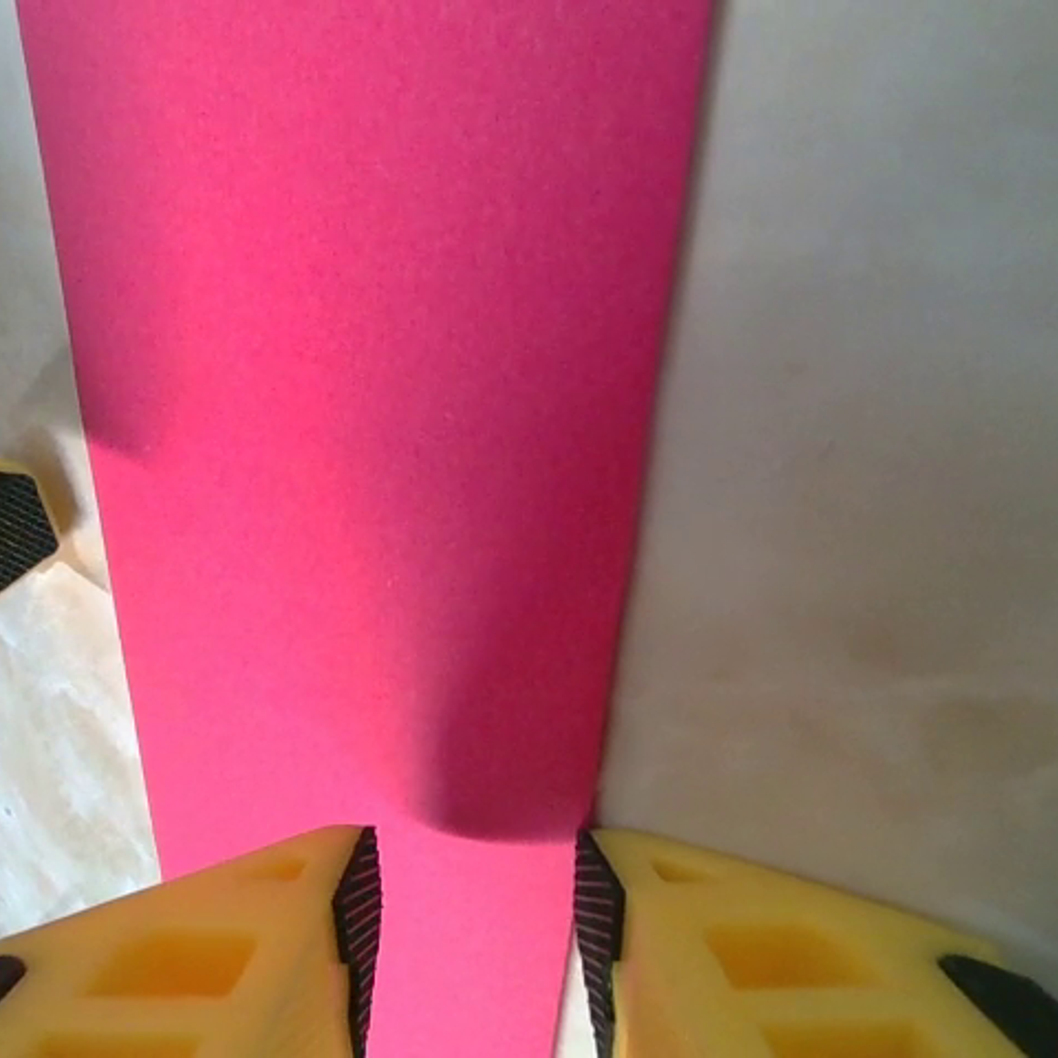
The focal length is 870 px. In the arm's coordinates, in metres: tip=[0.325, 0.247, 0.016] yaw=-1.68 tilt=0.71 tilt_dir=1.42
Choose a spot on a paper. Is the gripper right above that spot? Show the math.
Paper: pixel (369, 395)
Going straight down, the gripper lands at: (521, 832)
Gap right in the picture ~ -0.020 m
Gap up in the picture ~ 0.048 m
Picture right, in the arm's axes = (cos(yaw), sin(yaw)) = (cos(-1.68), sin(-1.68)) = (-0.109, -0.994)
Picture up, in the arm's axes = (-sin(yaw), cos(yaw)) = (0.994, -0.109)
Move = gap right * picture right + gap up * picture up = -0.020 * (-0.109, -0.994) + 0.048 * (0.994, -0.109) = (0.050, 0.015) m
Target = tip + move = (0.325, 0.247) + (0.050, 0.015) = (0.375, 0.262) m
Distance to move = sqrt(0.050**2 + 0.015**2) = 0.052 m
Lined up (within 0.02 m)? 0.052 >= 0.02, so no
